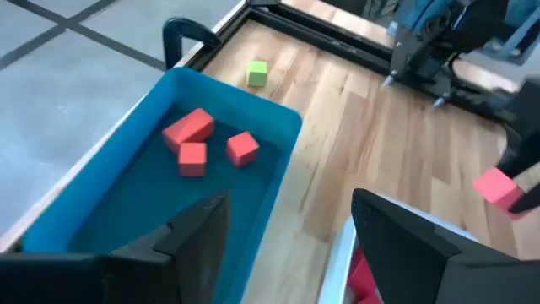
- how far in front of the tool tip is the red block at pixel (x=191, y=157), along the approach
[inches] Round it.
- Approximately 8 in.
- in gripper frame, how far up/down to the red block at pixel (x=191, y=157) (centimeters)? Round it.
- Down: 6 cm.
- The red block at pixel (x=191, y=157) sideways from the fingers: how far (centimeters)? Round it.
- Left: 11 cm.
